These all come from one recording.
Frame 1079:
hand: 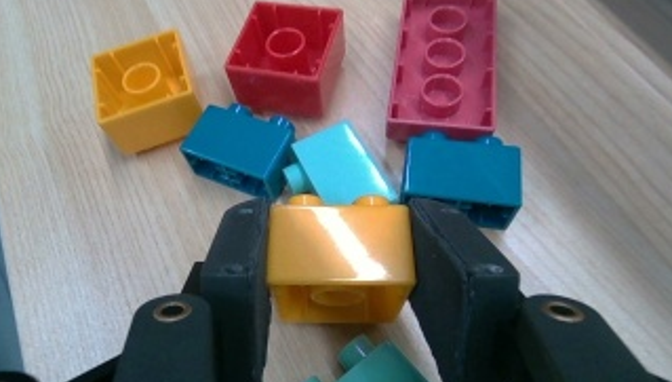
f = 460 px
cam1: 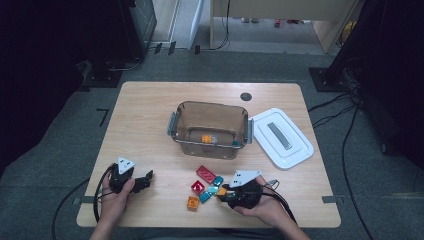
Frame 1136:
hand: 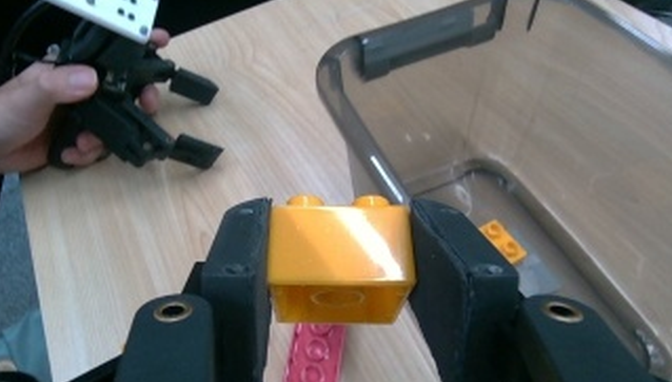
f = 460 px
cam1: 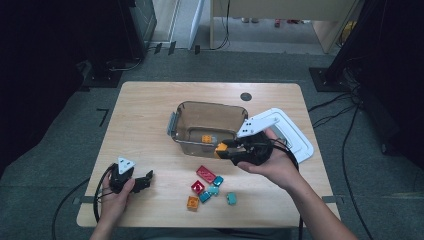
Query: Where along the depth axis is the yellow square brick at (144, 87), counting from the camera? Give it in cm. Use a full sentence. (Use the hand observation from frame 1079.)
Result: Seen from the camera, the yellow square brick at (144, 87) lies at a depth of 15.3 cm.
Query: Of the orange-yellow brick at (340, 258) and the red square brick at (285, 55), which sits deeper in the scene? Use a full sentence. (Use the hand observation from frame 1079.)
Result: Of the orange-yellow brick at (340, 258) and the red square brick at (285, 55), the more remote from the camera is the red square brick.
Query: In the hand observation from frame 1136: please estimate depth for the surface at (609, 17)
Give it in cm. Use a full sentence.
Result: The surface at (609, 17) sits 26.3 cm from the camera.
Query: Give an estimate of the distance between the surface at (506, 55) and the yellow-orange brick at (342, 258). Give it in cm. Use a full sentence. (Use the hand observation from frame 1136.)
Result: Between the surface at (506, 55) and the yellow-orange brick at (342, 258), the distance is 26.0 cm.
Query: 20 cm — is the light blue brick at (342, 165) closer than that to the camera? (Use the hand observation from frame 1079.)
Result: yep
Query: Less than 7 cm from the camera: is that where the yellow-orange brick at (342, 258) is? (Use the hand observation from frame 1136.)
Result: nope
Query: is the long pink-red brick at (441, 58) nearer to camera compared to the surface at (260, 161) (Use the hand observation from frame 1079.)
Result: nope
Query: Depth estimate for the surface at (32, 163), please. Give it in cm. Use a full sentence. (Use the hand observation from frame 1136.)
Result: As far as I can tell, the surface at (32, 163) is 36.9 cm from the camera.
